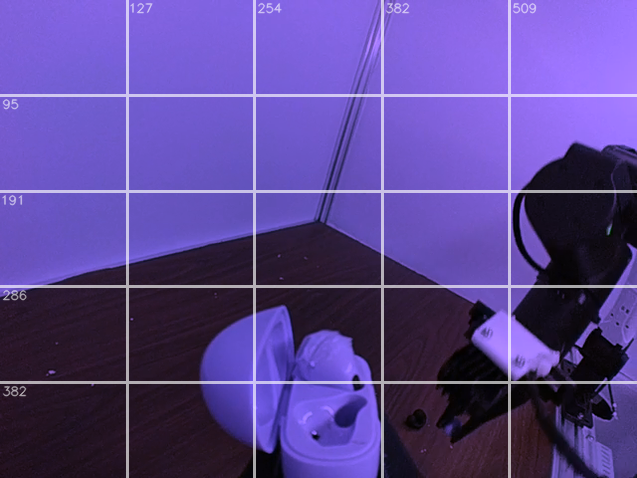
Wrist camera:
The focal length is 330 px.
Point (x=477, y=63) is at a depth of 668 millimeters.
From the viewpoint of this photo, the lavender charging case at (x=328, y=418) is 69 millimeters away.
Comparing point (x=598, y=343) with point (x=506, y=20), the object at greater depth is point (x=506, y=20).
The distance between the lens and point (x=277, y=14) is 535 millimeters.
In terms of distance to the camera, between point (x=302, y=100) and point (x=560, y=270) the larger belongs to point (x=302, y=100).
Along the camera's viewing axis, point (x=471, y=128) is 714 millimeters out.
